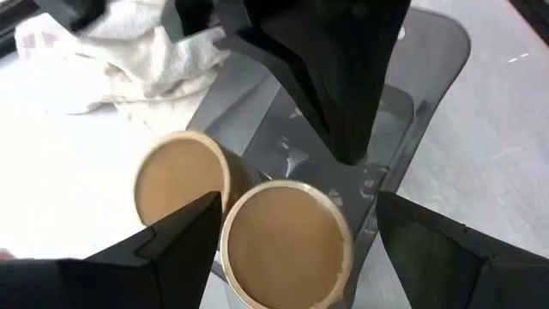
**Question:** Let me know the depth of the grey tray @ (428, 77). Round it.
**Answer:** approx. 23 cm

**Question:** When you look at this picture and think about how far things are from the camera, which would you say is nearer, the spot at (204, 235) or the spot at (292, 92)?
**Answer:** the spot at (204, 235)

**Question:** At what distance from the camera does the spot at (199, 57) appear? Round it.
**Answer:** approx. 24 cm

**Question:** What depth does the camera see the spot at (81, 45) at? Round it.
**Answer:** approx. 24 cm

**Question:** Would you say the spot at (262, 272) or the spot at (50, 172) is farther from the camera?
**Answer:** the spot at (50, 172)

**Question:** How far back from the lens is the spot at (459, 29)? Round it.
**Answer:** approx. 24 cm

